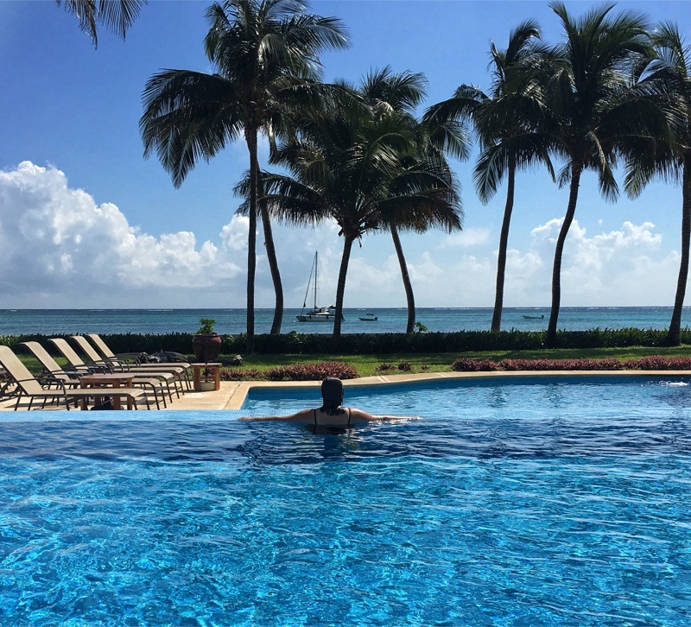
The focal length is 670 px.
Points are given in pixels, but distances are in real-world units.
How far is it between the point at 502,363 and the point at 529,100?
34.1 ft

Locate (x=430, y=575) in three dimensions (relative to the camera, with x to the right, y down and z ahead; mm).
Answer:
(660, 2035, 5172)

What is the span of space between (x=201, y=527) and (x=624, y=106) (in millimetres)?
20845

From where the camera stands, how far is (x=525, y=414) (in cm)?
1095

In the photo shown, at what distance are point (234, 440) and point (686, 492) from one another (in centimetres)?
553

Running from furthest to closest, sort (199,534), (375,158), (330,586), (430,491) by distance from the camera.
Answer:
(375,158) → (430,491) → (199,534) → (330,586)

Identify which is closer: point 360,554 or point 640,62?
point 360,554

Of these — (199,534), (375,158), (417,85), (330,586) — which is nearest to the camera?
(330,586)

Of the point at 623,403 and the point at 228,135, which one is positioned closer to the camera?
the point at 623,403

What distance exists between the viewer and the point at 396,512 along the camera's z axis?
6.49m

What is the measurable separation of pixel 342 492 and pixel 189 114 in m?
17.8

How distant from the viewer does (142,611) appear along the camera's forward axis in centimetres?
463

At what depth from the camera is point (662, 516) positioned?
20.8 ft

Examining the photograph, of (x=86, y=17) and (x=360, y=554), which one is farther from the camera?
(x=86, y=17)

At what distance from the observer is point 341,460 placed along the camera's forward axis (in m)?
8.24

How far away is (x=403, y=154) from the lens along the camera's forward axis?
23141 millimetres

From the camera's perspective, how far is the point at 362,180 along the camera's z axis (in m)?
21.6

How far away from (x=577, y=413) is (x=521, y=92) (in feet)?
48.5

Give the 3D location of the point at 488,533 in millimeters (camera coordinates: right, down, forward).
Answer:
(1281, 1970, 5973)

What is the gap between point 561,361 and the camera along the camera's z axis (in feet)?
57.0

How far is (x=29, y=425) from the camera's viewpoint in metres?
9.40

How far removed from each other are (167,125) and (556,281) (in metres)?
14.8

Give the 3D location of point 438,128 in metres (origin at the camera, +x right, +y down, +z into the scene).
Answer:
(3.85, -7.68, 27.62)
